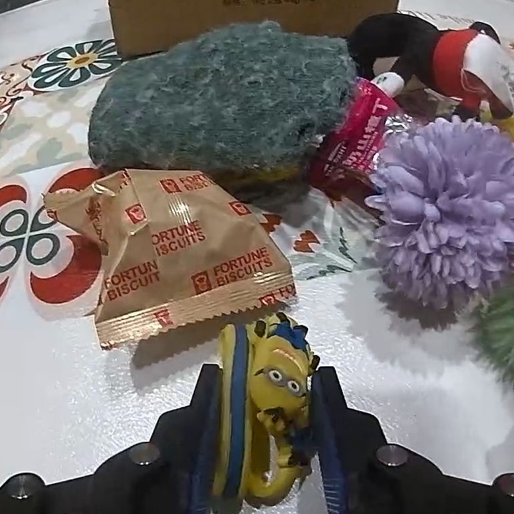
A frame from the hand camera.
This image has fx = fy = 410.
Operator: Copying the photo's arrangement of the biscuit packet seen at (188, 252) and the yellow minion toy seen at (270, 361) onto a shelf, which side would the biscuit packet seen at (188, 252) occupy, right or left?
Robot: Left.
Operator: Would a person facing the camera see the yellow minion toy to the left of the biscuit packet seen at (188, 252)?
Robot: Yes.
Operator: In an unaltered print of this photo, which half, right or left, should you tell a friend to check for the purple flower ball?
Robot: Right.
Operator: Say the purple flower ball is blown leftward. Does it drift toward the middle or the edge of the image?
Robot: The middle.
